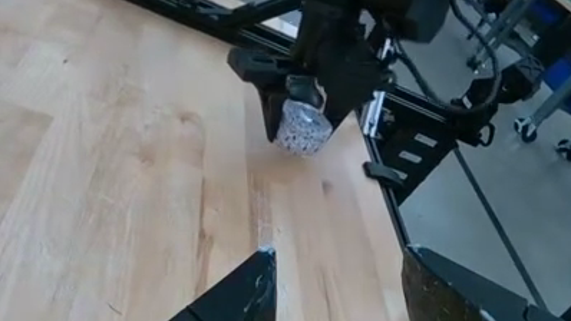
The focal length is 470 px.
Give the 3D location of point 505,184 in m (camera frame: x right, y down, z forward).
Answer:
(1.575, 0.171, 3.280)

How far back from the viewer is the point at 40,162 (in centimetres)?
37.4

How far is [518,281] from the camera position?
7.926ft

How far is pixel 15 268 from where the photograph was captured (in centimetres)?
29.9

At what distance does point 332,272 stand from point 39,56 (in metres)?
0.359

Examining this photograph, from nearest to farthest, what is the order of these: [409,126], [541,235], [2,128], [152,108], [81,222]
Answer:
[81,222] < [2,128] < [152,108] < [409,126] < [541,235]

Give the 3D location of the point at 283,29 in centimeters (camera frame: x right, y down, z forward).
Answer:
(-0.4, -22.1, 79.6)

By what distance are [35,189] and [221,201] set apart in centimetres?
15.6

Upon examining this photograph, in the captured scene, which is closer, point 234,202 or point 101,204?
point 101,204

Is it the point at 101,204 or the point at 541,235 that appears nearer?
the point at 101,204

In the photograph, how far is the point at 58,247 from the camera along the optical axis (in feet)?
1.068

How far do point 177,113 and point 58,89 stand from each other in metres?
0.118

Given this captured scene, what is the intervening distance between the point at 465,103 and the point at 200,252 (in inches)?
25.79

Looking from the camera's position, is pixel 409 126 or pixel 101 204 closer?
pixel 101 204

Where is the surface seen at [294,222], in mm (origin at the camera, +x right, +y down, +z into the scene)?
(9, 63, 464)

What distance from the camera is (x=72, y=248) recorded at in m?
0.330

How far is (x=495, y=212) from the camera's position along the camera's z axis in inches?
112.83

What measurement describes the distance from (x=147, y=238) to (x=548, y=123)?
210.50 inches

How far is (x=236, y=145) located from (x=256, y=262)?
425 mm

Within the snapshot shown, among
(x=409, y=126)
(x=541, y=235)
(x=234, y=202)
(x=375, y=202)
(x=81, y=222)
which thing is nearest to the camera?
(x=81, y=222)

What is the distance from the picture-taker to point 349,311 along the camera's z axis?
0.409 meters

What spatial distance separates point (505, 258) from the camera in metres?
2.527

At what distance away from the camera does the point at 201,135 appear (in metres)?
0.499
